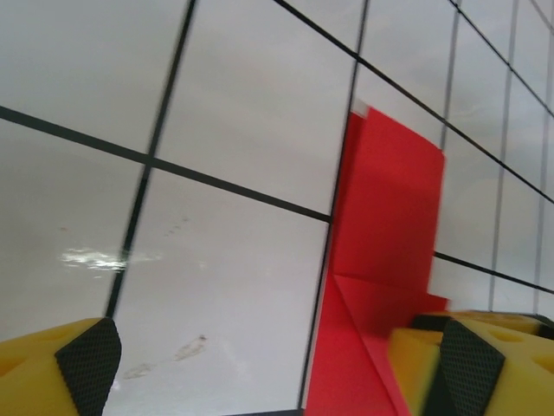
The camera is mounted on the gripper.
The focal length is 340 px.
the camera and the tile at (186, 351) less than 3 inches apart? (yes/no)

no

Distance of the spot at pixel (360, 391) from the lens, in inches?

The spot at pixel (360, 391) sits about 7.8 inches away.

Need depth of the spot at pixel (37, 232) from the camera. Use inches.

Close to 4.4 inches.

Work out how far the spot at pixel (487, 31) is from the tile at (186, 351). Use inches.

I'd say 14.0 inches.

Answer this for the image: the spot at pixel (61, 253) closer to the camera than the spot at pixel (487, 31)? (yes/no)

yes

Which is closer: the spot at pixel (209, 67), the spot at pixel (56, 304)?

Looks like the spot at pixel (56, 304).

Estimate the camera's range to the spot at pixel (344, 364). Use inches.

Roughly 7.5 inches from the viewpoint.

Checking: how far is the spot at pixel (360, 391) from the spot at pixel (37, 232), in inches?

7.2 inches or so.

